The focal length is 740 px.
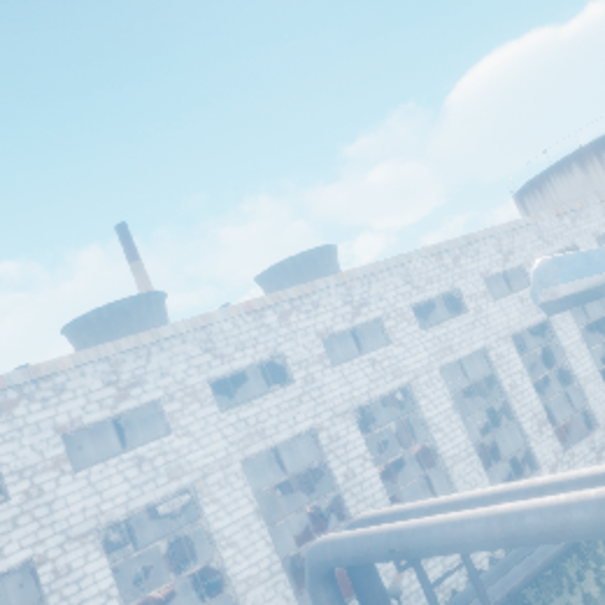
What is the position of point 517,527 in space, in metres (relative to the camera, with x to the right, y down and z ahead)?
(2.82, 2.94, 9.67)

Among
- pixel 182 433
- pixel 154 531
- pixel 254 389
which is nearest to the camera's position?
pixel 182 433

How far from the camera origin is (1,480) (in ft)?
60.5

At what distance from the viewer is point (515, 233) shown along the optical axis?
32.5 metres

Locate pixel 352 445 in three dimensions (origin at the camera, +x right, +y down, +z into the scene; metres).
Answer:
(1.65, 4.65, 24.12)

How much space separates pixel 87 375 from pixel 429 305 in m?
37.3

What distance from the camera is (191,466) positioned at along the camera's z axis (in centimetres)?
2102

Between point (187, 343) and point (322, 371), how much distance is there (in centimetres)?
476

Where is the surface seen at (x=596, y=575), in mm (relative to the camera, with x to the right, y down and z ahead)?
(8369, 7767, 20974)

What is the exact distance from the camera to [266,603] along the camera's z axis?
20.8 meters

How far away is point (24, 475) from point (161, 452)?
360 centimetres

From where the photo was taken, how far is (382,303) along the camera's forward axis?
88.3 feet

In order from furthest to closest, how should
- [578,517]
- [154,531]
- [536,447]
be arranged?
[154,531] → [536,447] → [578,517]

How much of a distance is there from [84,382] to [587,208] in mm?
26541

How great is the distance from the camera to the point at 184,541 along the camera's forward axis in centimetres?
5915

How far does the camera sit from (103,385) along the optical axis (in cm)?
2046

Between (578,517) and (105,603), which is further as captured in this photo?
(105,603)

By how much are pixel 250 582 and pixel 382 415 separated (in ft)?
94.1

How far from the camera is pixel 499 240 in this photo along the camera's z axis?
31.7m

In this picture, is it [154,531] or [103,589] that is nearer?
[103,589]

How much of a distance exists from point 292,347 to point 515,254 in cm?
1288

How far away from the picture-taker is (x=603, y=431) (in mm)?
31152
